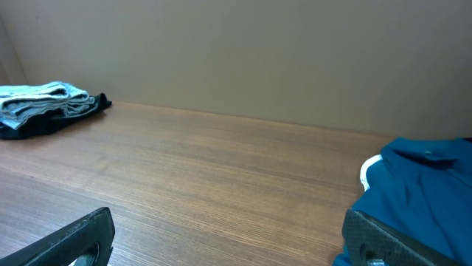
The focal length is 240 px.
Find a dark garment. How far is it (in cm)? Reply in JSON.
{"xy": [45, 124], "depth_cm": 56.7}
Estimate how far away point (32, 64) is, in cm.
83.9
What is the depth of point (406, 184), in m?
0.373
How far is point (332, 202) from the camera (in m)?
0.361
